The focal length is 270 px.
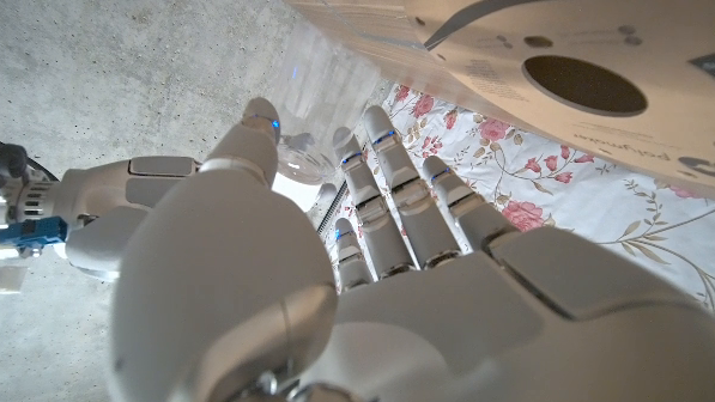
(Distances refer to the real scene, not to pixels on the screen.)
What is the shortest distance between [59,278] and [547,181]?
116.2cm

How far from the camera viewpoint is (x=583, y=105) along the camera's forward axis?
0.157m

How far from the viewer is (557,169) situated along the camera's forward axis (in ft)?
1.602

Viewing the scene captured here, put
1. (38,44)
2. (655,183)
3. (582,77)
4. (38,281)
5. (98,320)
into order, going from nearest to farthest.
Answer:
(582,77)
(655,183)
(38,44)
(38,281)
(98,320)

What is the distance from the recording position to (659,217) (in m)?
0.394

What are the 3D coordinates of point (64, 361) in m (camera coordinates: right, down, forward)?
(-0.918, 0.463, 0.766)

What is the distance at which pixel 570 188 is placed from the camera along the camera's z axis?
47.0 centimetres

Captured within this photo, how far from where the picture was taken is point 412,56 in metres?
0.491

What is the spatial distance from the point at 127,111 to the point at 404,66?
24.70 inches

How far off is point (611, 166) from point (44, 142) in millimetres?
1062

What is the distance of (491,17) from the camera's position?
12.4cm

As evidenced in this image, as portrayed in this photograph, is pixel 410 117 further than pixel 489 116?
Yes

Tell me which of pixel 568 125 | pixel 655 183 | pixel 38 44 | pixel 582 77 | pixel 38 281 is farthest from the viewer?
pixel 38 281

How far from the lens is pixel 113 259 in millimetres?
138

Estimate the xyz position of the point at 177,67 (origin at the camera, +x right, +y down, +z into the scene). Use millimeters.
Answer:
(-413, -280, 597)

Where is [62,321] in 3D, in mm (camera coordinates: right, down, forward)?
(-852, 320, 711)

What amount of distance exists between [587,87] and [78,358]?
129.9cm

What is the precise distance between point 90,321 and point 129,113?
2.032 ft

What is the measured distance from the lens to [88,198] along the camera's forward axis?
0.581 ft

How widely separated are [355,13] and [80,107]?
0.596 m

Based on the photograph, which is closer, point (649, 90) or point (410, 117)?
point (649, 90)

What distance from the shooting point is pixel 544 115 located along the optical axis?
198 mm

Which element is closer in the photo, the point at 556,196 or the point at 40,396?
the point at 556,196
